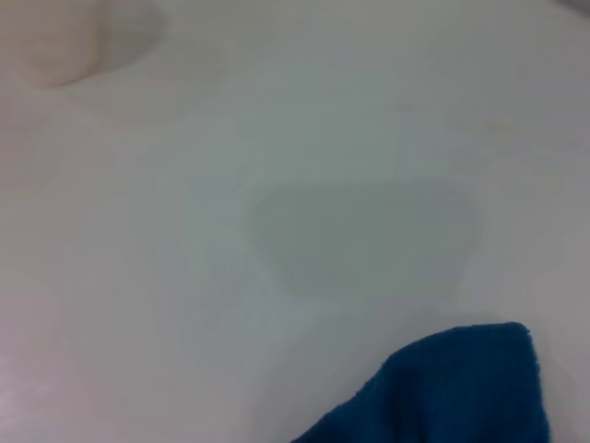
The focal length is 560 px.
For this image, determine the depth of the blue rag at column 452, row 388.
About 8.3 in
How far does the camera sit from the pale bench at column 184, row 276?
About 10.2 in
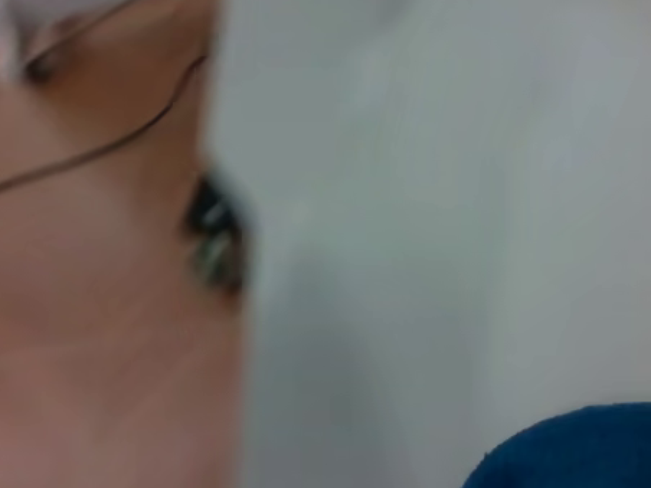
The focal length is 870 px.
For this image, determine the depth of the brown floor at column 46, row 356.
About 48.2 in
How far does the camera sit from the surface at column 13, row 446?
About 45.5 in
